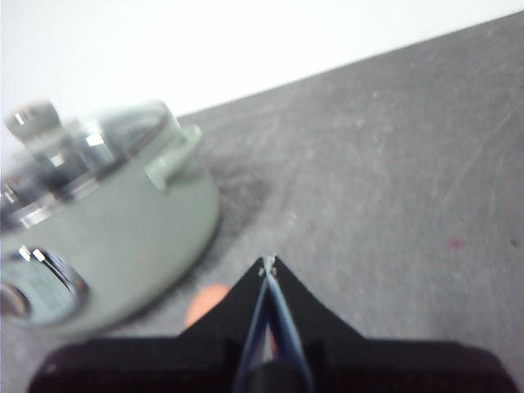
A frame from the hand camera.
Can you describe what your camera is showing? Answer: A pale green-grey cooker or pot with a see-through lid sits on a dark grey surface, with an orange-red object partly hidden behind my dark gripper.
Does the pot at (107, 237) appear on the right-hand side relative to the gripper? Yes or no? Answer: No
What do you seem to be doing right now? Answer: Probably picking up the orange-red object
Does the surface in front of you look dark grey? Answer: Yes, the surface is dark grey.
